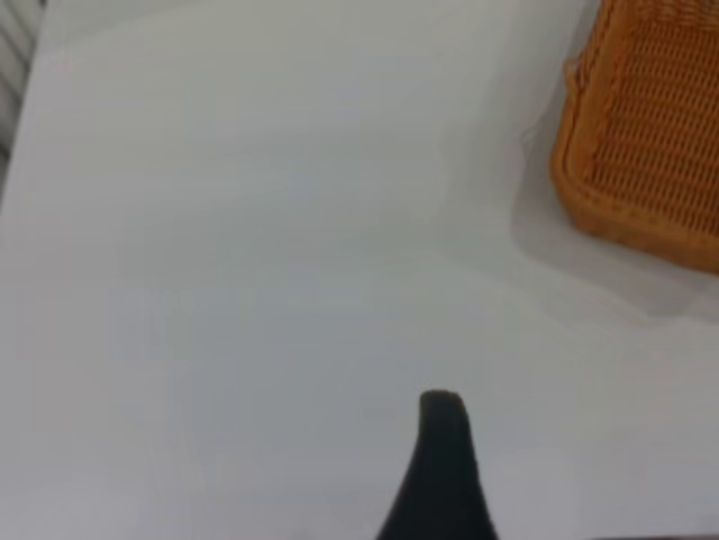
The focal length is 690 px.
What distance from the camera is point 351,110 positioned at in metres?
0.609

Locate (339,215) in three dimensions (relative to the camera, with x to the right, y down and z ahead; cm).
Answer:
(-2.3, -5.2, 57.0)

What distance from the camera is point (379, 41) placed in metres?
0.637

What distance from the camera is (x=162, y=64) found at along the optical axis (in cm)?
63.0

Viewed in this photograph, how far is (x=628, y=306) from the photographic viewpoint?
0.537 m

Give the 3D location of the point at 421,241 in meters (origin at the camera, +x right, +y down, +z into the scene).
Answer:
(0.045, -0.030, 0.560)

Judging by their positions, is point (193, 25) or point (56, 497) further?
point (193, 25)

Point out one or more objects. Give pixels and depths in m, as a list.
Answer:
- ribbed pale strip (15,55): 0.664 m

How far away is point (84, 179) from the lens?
1.922ft

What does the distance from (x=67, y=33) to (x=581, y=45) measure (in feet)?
1.553

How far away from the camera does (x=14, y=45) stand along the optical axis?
2.164ft

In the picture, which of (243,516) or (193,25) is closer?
(243,516)

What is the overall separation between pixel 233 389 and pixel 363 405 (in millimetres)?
98

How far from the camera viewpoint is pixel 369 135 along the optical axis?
0.599m

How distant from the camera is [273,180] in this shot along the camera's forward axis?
58.3 centimetres

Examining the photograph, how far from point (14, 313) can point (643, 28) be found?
58.2cm

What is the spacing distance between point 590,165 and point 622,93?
0.081 metres
